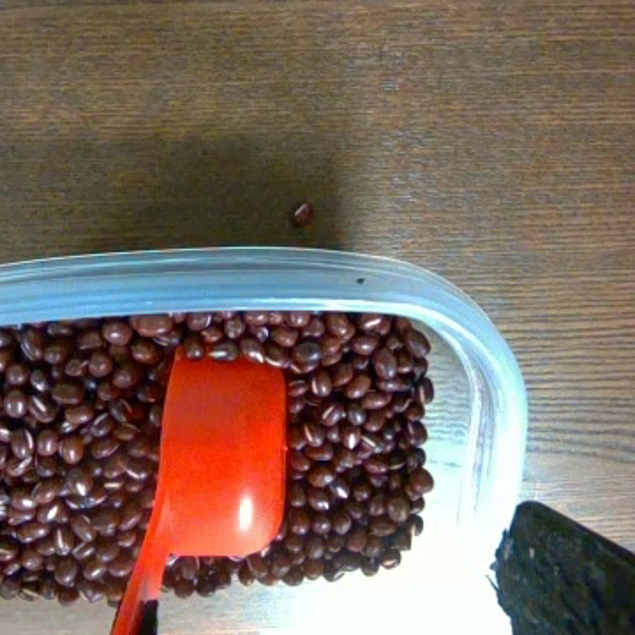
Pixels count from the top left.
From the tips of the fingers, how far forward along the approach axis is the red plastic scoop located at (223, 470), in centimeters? 4 centimeters
